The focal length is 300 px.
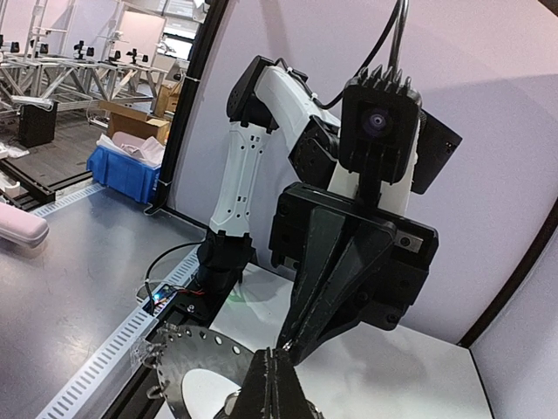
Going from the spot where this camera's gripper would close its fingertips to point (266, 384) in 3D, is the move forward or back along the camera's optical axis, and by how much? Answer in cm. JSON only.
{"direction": "back", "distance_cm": 2.2}

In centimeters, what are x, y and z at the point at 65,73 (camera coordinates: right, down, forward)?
(-235.2, -156.0, 262.1)

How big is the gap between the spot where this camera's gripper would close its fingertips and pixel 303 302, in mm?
39

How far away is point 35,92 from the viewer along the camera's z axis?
7.729ft

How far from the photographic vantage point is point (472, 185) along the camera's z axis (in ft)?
1.99

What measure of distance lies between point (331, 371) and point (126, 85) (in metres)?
4.42

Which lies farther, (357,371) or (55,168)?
(55,168)

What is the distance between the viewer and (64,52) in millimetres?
3018

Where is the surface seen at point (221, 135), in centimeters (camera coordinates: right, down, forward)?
(-12.2, -18.1, 70.9)

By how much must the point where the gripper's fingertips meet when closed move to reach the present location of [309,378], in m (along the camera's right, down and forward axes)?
(0.069, 0.248, 0.378)

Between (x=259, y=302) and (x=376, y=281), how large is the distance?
48.2 centimetres

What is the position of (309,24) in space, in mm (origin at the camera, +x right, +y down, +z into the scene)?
(88, -417, 582)

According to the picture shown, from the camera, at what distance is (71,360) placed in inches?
13.05

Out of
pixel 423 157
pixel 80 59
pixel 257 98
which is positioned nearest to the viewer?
pixel 423 157

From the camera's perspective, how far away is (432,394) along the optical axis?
1.642ft

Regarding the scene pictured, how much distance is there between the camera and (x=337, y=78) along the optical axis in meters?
0.61

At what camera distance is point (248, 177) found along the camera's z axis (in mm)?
497

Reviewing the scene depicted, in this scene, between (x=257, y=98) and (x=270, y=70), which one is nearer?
(x=270, y=70)

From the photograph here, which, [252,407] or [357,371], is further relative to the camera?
[357,371]

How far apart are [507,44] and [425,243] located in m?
0.70

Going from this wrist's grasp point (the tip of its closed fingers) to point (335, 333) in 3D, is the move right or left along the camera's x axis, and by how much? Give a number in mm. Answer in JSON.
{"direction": "right", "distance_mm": 35}

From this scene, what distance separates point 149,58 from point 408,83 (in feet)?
14.90

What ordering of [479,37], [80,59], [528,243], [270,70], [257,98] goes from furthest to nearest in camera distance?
[80,59], [528,243], [479,37], [257,98], [270,70]

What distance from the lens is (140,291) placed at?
51.6 centimetres

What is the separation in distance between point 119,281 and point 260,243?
383 millimetres

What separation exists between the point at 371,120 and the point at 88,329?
48.9 cm

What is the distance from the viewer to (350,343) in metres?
0.59
